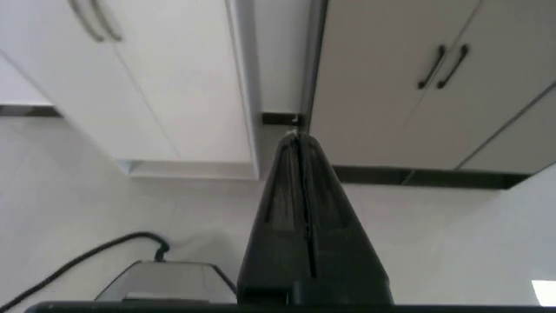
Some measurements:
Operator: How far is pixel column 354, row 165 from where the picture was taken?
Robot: Pixel column 354, row 165 sits about 119.9 centimetres away.
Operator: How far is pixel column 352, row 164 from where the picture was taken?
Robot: Pixel column 352, row 164 sits about 118.3 centimetres away.
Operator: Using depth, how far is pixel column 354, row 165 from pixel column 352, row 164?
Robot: Looks like 2.0 centimetres.
